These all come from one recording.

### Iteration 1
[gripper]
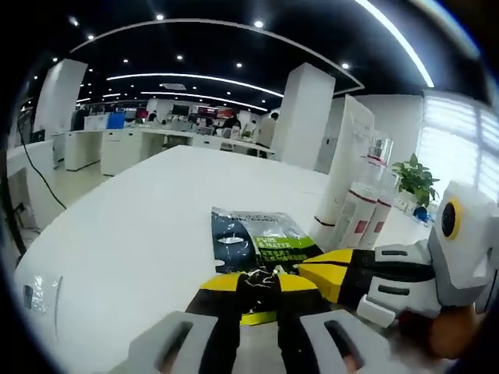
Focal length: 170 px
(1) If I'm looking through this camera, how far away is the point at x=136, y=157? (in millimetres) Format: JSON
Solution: {"estimate_mm": 2043}
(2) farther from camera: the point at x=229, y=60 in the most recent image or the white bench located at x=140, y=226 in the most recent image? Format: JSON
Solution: {"estimate": "point at x=229, y=60 in the most recent image"}

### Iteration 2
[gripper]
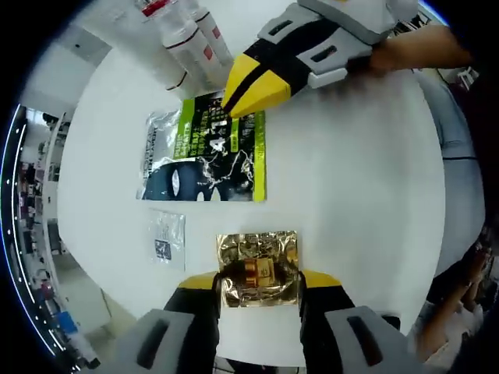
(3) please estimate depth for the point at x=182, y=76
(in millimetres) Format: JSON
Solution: {"estimate_mm": 126}
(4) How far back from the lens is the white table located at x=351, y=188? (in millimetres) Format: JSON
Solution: {"estimate_mm": 130}
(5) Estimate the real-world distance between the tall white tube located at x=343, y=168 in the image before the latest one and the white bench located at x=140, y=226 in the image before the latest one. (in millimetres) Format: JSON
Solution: {"estimate_mm": 276}
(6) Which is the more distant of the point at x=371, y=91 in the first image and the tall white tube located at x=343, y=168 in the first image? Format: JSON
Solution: {"estimate": "point at x=371, y=91 in the first image"}
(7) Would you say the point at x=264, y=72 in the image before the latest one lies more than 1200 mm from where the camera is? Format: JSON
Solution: {"estimate": true}
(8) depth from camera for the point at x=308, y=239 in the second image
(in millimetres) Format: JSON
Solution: {"estimate_mm": 134}
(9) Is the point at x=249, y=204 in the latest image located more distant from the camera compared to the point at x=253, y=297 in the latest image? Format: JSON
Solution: {"estimate": true}
